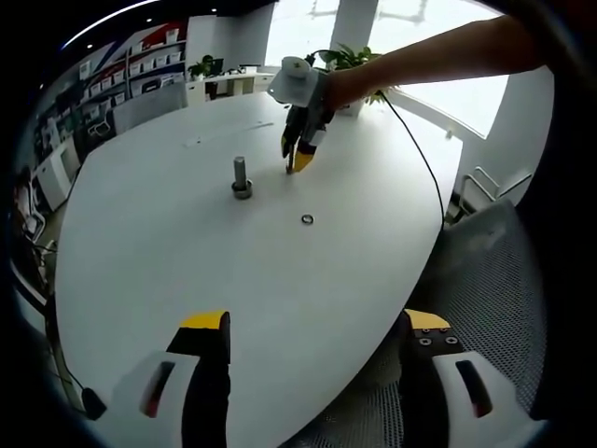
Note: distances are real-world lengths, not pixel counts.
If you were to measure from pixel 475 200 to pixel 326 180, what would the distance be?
4.712ft

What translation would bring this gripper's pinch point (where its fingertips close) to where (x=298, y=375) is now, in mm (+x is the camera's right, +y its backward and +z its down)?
(-15, -37, 85)

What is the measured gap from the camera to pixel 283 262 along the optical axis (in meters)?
0.241

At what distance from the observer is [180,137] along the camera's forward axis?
1.541 ft

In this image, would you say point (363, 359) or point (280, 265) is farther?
point (280, 265)

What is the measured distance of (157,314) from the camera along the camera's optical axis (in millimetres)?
162

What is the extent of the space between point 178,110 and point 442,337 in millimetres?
1197

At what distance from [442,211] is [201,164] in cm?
54.7

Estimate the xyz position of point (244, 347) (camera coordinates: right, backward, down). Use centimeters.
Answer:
(-6.5, -16.4, 12.0)

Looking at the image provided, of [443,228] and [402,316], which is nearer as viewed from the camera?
[402,316]

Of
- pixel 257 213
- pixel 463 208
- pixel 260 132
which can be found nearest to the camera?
pixel 257 213

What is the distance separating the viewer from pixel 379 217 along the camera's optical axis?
326 millimetres

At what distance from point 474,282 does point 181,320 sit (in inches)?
14.34

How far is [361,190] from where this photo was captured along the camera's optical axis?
0.373 m

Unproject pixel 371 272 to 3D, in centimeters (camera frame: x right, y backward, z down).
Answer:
(8.3, -24.9, 5.8)

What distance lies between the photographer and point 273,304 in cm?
20.2

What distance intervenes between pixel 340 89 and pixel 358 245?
23.4 cm

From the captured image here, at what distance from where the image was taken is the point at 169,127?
0.544 m

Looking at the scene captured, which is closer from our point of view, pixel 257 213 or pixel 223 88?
pixel 257 213

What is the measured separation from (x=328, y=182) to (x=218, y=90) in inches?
156.32

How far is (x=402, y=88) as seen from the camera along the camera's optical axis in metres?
1.860

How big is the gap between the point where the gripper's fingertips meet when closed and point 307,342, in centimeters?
8.7

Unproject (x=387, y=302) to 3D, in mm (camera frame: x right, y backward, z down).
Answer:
(97, -219, 93)

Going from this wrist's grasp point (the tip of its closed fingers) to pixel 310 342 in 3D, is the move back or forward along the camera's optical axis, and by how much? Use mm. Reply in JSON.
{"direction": "forward", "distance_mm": 64}

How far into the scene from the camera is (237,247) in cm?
24.5

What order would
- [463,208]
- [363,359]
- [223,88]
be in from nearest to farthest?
1. [363,359]
2. [463,208]
3. [223,88]

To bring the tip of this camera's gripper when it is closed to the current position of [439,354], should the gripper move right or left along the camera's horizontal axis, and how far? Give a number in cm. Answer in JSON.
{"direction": "right", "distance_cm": 5.3}
